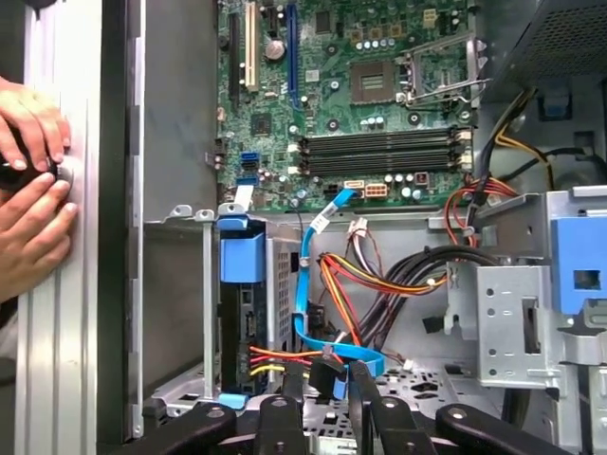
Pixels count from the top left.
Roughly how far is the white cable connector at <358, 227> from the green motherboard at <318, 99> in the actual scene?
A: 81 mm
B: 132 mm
B: 132 mm
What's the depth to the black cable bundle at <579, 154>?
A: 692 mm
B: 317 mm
B: 317 mm
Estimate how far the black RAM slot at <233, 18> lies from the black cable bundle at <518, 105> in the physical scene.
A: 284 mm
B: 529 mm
A: 284 mm
